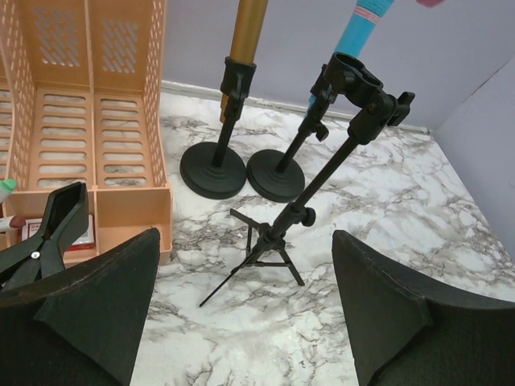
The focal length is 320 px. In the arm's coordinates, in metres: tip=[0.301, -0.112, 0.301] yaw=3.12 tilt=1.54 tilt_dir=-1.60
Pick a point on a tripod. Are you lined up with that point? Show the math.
Tripod: at (348, 76)
Where the gripper would land, going straight down: (163, 357)
Gap right in the picture ≈ 0.066 m
Gap up in the picture ≈ 0.136 m
Picture right, in the arm's axes = (cos(yaw), sin(yaw)) = (cos(3.12), sin(3.12)) = (-1.000, 0.022)
Picture up, in the arm's axes = (-sin(yaw), cos(yaw)) = (-0.022, -1.000)
Move = gap right × picture right + gap up × picture up = 0.066 × (-1.000, 0.022) + 0.136 × (-0.022, -1.000) = (-0.069, -0.135) m
Target = tip + move = (0.301, -0.112) + (-0.069, -0.135) = (0.232, -0.247) m
Length of the move = √((-0.069)² + (-0.135)²) = 0.152 m
Lined up (within 0.02 m)? 0.152 ≥ 0.02, so no
